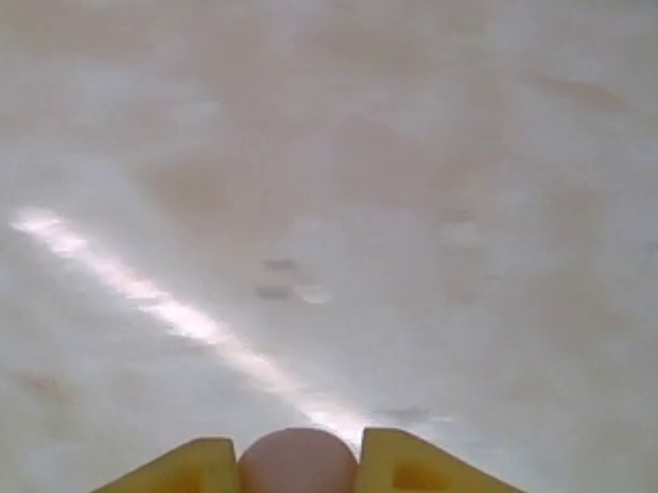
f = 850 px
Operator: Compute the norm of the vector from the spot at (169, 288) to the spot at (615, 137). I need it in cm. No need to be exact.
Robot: about 13 centimetres
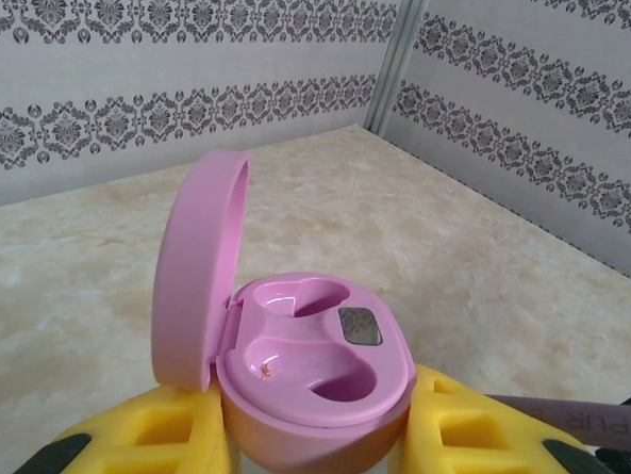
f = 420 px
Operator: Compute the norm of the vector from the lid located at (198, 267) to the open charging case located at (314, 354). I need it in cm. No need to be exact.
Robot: about 4 centimetres
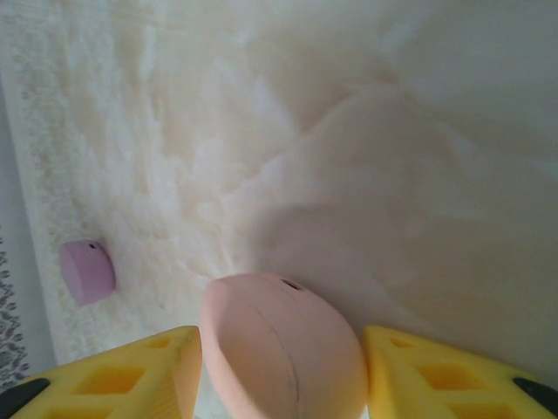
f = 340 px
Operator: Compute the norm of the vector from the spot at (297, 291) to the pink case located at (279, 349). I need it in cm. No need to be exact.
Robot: about 2 centimetres
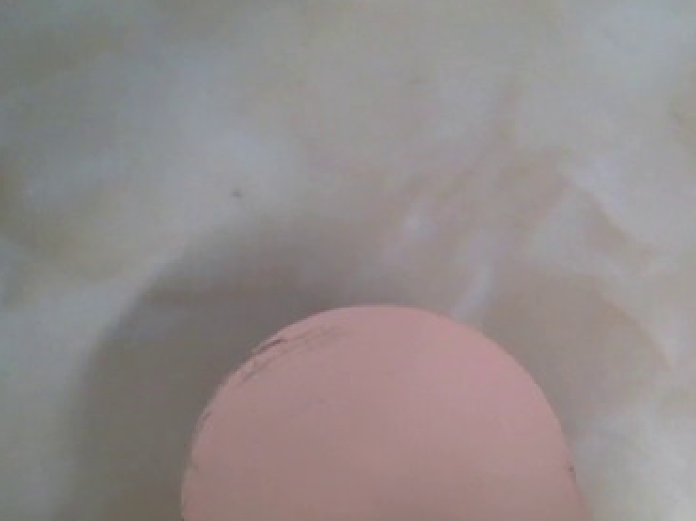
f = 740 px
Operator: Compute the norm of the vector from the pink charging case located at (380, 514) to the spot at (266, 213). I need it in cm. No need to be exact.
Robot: about 5 centimetres
